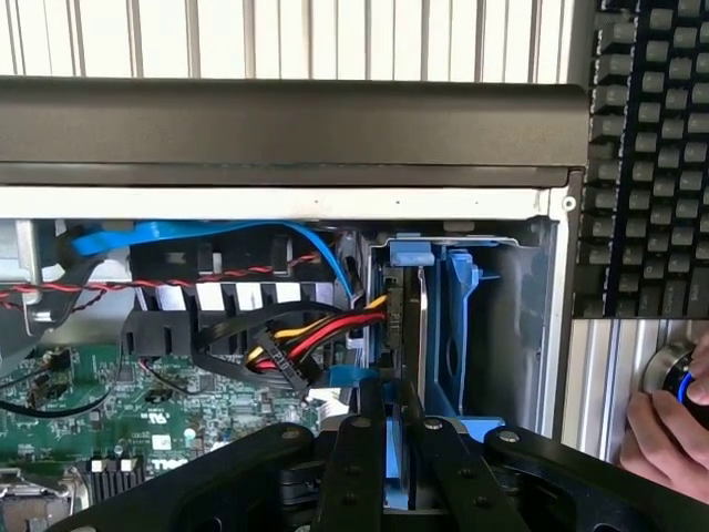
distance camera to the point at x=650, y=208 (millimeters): 300
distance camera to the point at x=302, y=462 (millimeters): 99
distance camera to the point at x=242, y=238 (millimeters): 218
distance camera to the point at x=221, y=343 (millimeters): 238
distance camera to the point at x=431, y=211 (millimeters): 154
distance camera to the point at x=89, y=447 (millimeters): 324
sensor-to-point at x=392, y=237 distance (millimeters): 173
